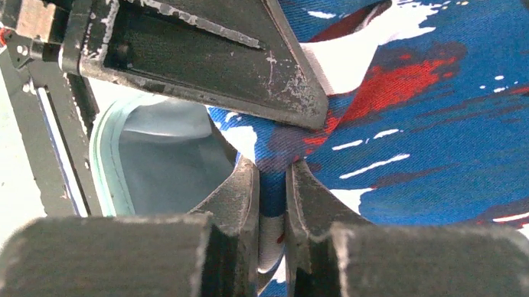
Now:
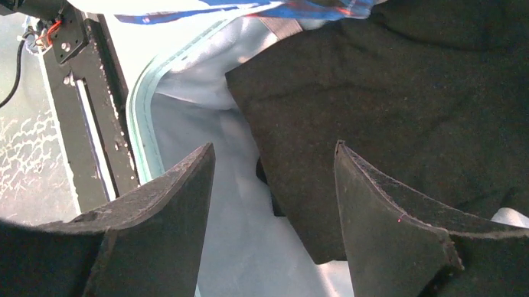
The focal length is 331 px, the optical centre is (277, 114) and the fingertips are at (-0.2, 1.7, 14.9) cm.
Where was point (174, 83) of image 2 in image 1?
[145, 116]
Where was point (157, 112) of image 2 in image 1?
[126, 152]
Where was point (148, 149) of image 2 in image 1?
[116, 198]
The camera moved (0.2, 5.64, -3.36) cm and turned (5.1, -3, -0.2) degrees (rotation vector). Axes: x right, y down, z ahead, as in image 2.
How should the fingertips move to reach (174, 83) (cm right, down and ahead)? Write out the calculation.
In image 1: (145, 116)
Lens distortion: small
Corrected for the turn = (145, 116) rotated by (-5.1, 3, 0.2) degrees = (164, 145)
Parallax in y = 145 − 83 = 62 px
Pixels from centre = 145 − 114 = 31 px
Depth = (focal length × move down − pixels from centre × move ahead) ÷ parallax = (331 × 5.64 − 31 × (-3.36)) ÷ 62 = (1866.84 − (-104.16)) ÷ 62 = 1971 ÷ 62 = 31.8 cm
Right of the camera = (x − centre x) × depth ÷ focal length = (174 − 277) × 31.8 ÷ 331 = -9.9 cm
Down from the camera = (y − centre y) × depth ÷ focal length = (83 − 114) × 31.8 ÷ 331 = -3.0 cm
Offset = (right, down, depth) − fingertips = (-9.9, -3.0, 31.8) − (-0.2, 1.7, 14.9) = (-9.7, -4.7, 16.9) cm
Is that point where the fingertips would close? no
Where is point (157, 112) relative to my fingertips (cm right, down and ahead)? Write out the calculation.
In image 1: (126, 152)
Lens distortion: small
Corrected for the turn = (126, 152) rotated by (-5.1, 3, 0.2) degrees = (144, 181)
Parallax in y = 181 − 112 = 69 px
Pixels from centre = 181 − 114 = 67 px
Depth = (focal length × move down − pixels from centre × move ahead) ÷ parallax = (331 × 5.64 − 67 × (-3.36)) ÷ 69 = (1866.84 − (-225.12)) ÷ 69 = 2091.96 ÷ 69 = 30.3 cm
Right of the camera = (x − centre x) × depth ÷ focal length = (157 − 277) × 30.3 ÷ 331 = -11.0 cm
Down from the camera = (y − centre y) × depth ÷ focal length = (112 − 114) × 30.3 ÷ 331 = -0.2 cm
Offset = (right, down, depth) − fingertips = (-11.0, -0.2, 30.3) − (-0.2, 1.7, 14.9) = (-10.8, -1.9, 15.4) cm
Is that point where the fingertips would close? no
